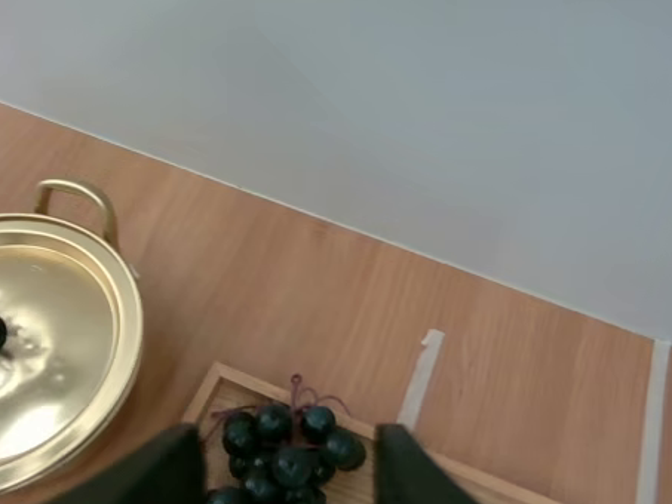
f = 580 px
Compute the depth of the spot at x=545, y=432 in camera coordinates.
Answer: About 14.9 inches.
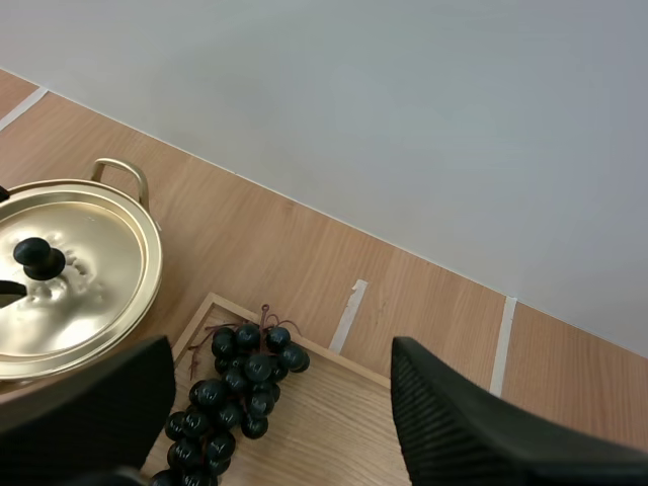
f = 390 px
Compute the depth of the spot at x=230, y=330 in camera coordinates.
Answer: About 13.3 inches.
